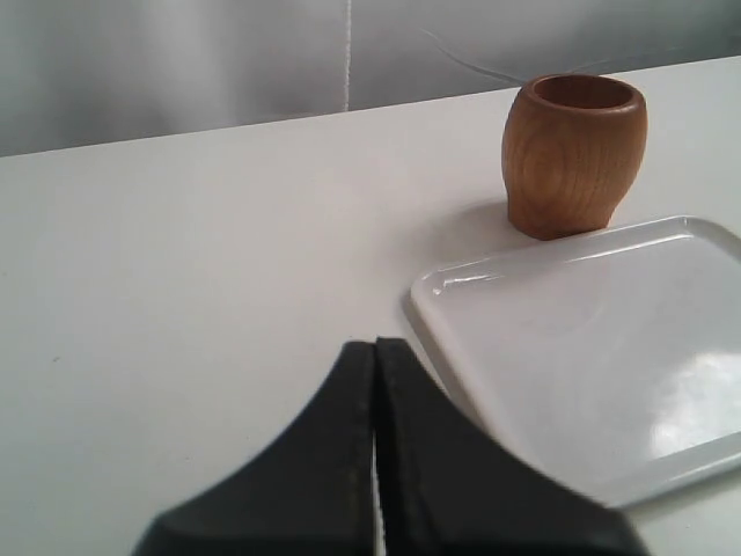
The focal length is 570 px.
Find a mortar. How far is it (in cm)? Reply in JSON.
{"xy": [573, 152], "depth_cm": 35.9}
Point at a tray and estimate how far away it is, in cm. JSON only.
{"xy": [602, 349], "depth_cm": 33.3}
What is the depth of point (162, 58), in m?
0.620
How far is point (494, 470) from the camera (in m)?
0.068
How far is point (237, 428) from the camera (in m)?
0.342
